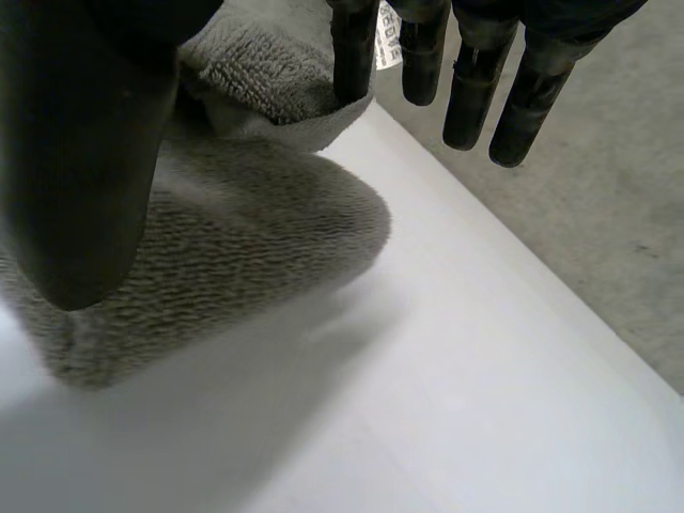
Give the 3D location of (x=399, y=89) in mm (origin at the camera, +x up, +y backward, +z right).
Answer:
(275, -706, 102)

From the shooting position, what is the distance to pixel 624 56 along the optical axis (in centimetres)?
54.5

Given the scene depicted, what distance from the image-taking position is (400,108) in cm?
71.1

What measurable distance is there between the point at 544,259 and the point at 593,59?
0.283 m

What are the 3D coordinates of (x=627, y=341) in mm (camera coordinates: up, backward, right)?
(-128, -605, 420)

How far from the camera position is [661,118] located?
1.767 feet

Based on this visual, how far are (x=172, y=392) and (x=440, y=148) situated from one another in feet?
2.047

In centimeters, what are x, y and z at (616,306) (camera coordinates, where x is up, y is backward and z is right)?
(-7.7, -60.5, 40.2)

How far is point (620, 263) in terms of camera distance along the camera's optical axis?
0.592 metres

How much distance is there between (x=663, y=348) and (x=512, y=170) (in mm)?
328

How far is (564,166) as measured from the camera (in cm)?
60.4

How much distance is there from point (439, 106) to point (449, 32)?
11.0cm

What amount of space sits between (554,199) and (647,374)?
26.6 centimetres

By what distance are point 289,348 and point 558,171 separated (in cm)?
56.1

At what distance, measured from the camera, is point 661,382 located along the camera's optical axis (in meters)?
0.573

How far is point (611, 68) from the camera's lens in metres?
0.555

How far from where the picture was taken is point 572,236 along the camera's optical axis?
61.7 centimetres

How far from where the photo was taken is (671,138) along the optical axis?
53.7 centimetres
